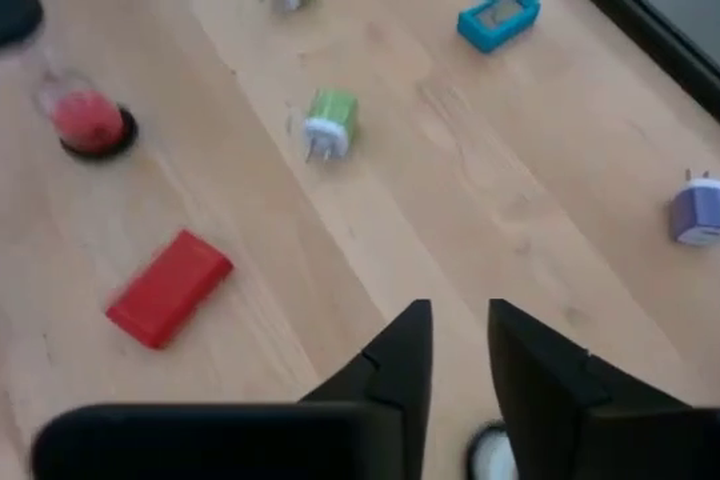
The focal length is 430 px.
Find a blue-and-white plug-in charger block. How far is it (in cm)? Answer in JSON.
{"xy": [703, 226], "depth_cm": 26.4}
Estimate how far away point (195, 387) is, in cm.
23.2
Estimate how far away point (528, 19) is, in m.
0.348
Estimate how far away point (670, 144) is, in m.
0.324
